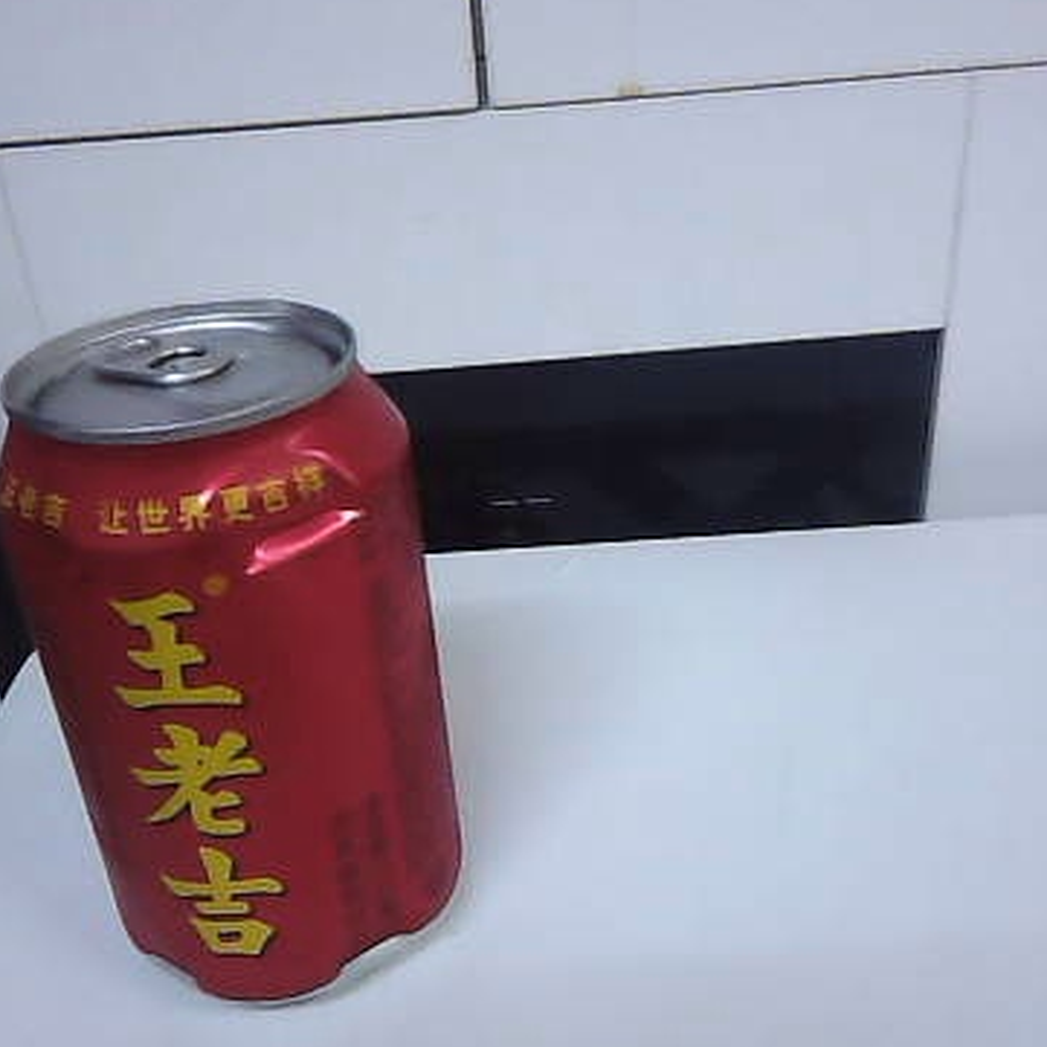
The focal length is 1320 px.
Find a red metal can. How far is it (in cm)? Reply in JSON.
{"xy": [233, 651], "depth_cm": 19.6}
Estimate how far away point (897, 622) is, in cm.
32.8
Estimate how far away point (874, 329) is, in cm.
39.0
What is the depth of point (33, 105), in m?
0.342
